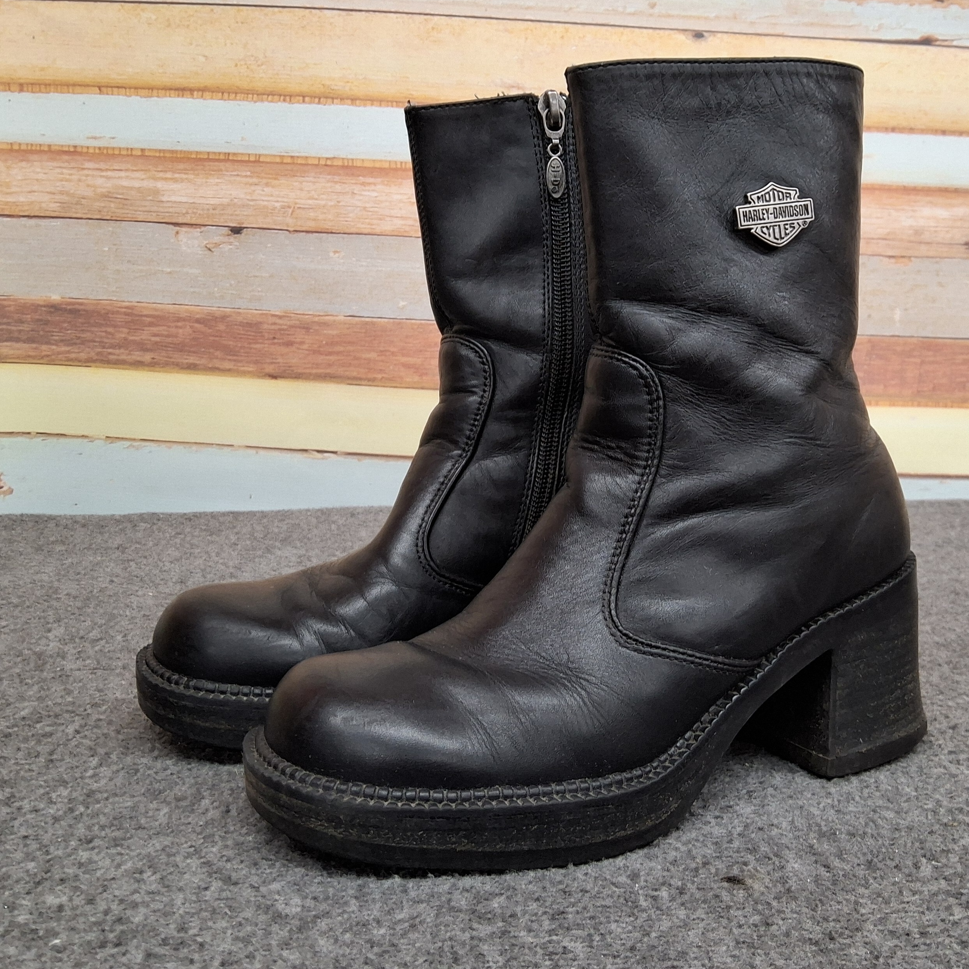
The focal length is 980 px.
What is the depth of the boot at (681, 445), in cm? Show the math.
Endpoints: (590, 63), (590, 858)
True size ≈ 27.8 cm
Size in the image = 858 − 63 = 795 px
Depth = focal length × true size / size in the image = 980 × 27.8 / 795 = 34.3 cm
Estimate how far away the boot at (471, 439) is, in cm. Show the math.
Endpoints: (556, 93), (234, 749)
True size ≈ 31.3 cm
Size in the image = √((556 − 234)² + (749 − 93)²) = 731 px
Depth = focal length × true size / size in the image = 980 × 31.3 / 731 = 42.0 cm
